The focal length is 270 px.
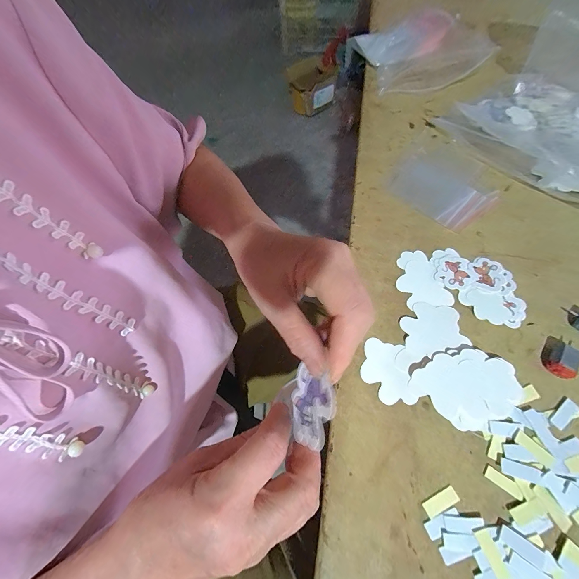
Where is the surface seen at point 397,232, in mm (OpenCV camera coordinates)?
(129, -69, 328)

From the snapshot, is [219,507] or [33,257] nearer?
[219,507]

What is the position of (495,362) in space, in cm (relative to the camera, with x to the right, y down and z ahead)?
(18.8, 6.7, 25.0)

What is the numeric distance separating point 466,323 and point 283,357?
9.86 inches

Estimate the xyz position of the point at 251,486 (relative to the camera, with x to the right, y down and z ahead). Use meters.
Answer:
(-0.021, 0.108, 0.149)

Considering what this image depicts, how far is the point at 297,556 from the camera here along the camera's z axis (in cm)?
30.7

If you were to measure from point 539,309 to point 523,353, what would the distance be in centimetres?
5.4

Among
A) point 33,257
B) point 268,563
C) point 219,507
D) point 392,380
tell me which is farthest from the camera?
point 268,563

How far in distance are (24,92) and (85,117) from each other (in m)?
0.035

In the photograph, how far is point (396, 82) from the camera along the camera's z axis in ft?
1.488

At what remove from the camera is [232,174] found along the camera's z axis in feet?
1.060

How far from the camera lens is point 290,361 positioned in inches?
16.46

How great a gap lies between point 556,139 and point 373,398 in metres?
0.399

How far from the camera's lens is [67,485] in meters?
0.194

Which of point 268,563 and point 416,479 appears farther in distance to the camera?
point 268,563

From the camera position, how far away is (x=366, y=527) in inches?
8.25

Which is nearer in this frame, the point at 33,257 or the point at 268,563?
the point at 33,257

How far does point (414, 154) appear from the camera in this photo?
1.255ft

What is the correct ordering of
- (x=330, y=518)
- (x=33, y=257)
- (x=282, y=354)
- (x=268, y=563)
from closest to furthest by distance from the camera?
1. (x=33, y=257)
2. (x=330, y=518)
3. (x=268, y=563)
4. (x=282, y=354)

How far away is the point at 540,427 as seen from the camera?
228mm

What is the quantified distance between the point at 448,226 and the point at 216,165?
0.935 feet

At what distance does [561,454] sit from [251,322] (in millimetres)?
349

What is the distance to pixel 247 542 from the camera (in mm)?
143
